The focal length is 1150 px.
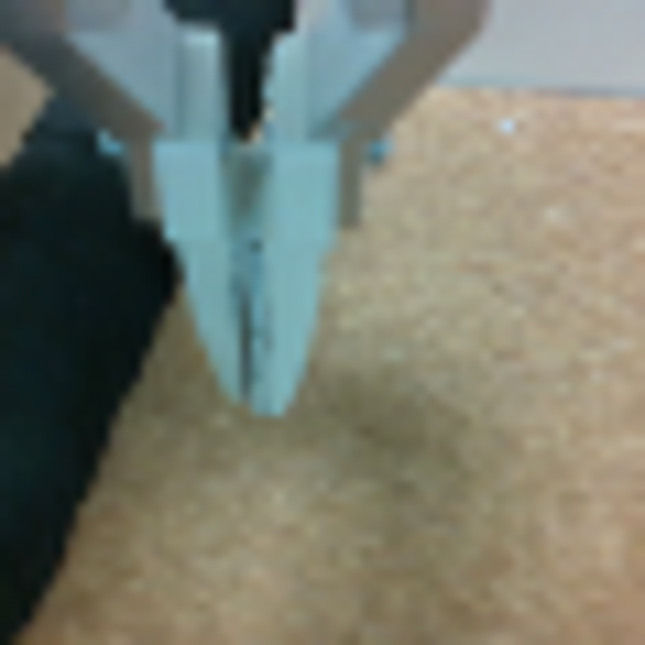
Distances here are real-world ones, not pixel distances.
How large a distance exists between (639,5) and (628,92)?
1.15 inches

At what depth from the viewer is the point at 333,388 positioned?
1.113ft

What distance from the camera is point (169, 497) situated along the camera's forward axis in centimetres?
31.7

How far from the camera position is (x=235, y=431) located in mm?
331

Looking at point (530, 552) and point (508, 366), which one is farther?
point (508, 366)

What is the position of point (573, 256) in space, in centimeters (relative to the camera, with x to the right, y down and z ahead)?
(7.9, -2.1, 36.6)

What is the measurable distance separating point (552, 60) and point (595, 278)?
0.096 meters

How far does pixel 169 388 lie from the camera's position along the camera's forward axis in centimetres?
34.4

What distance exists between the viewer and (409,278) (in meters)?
0.366

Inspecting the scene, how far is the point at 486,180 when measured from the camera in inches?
15.47

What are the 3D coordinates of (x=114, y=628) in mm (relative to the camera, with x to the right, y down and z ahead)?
(-53, 78, 291)

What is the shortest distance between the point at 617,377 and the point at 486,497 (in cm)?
5.6

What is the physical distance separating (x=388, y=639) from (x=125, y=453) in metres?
0.094

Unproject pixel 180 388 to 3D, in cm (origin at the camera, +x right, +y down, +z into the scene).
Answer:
(-4.3, 2.0, 34.4)

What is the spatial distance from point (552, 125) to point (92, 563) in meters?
0.220

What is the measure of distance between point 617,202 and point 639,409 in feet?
0.275

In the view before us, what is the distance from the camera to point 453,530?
30.4 cm

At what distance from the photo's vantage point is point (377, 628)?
11.28 inches

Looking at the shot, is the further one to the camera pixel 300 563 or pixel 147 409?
pixel 147 409

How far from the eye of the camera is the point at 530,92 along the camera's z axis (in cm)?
41.8

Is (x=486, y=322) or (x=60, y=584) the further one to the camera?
(x=486, y=322)
